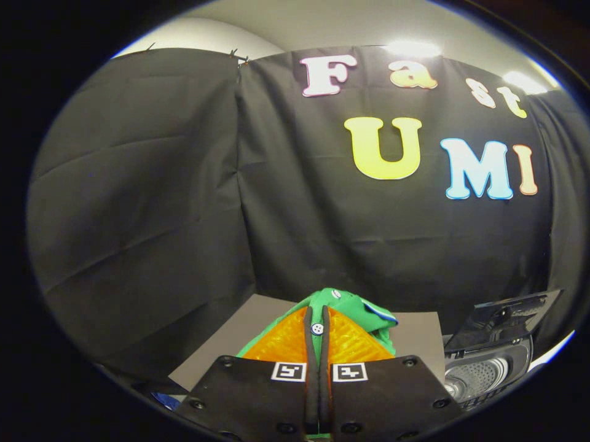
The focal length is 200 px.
Estimate how far from the lens the grey table at pixel 415,344 is. In centimetres, please. Answer: 20.8
Find the distance between the surface at 285,215 and the grey table at pixel 415,344. In centimetres, please. Answer: 70.0
Tell me the distance from the camera to the surface at 179,292. In centimetres, please. Answer: 59.5
Give me the range from the camera to the surface at 436,237. In centimetres, please. Answer: 68.9
Can you estimate how far the surface at 354,127 is from the surface at 436,237? In centimetres, please. Answer: 62.6
Depth estimate for the surface at 458,247, please. In centimetres, please. Answer: 65.7
how far away is the surface at 354,127 from the camera in this shot
In centimetres, please. Answer: 70.8
